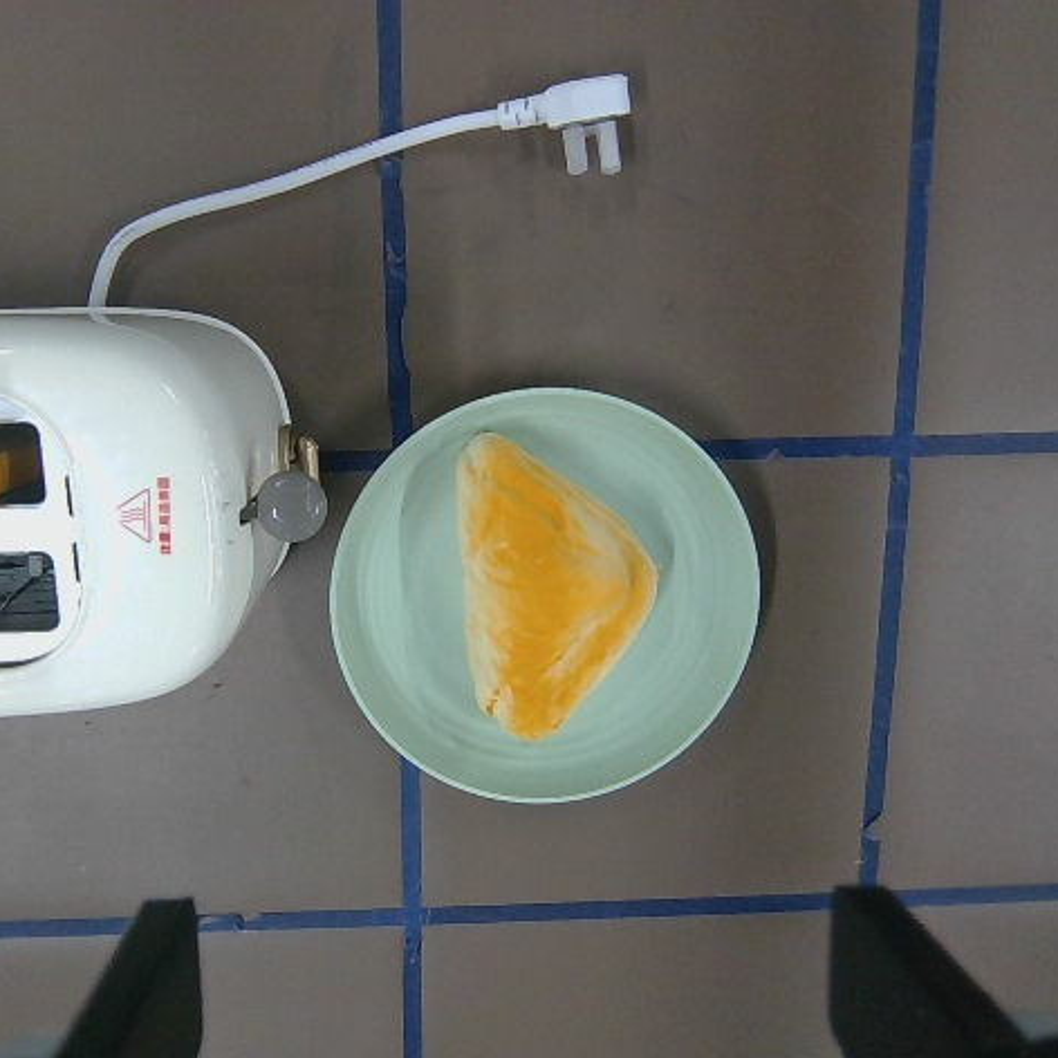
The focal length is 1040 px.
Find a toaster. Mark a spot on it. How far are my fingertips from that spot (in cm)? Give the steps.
Where the fingertips would meet: at (508, 920), depth ≈ 16.0 cm
Toaster: at (90, 588), depth ≈ 33.4 cm
Ahead = object depth − fingertip depth = 33.4 − 16.0 = 17.4 cm
Right of the fingertips ≈ -12.3 cm
Down from the fingertips ≈ -4.2 cm
Straight-line distance = √(ahead² + right² + down²) = √(17.4² + (-12.3)² + (-4.2)²) = 21.7 cm
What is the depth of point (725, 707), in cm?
52.0
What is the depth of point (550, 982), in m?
0.550
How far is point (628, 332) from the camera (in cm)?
47.9
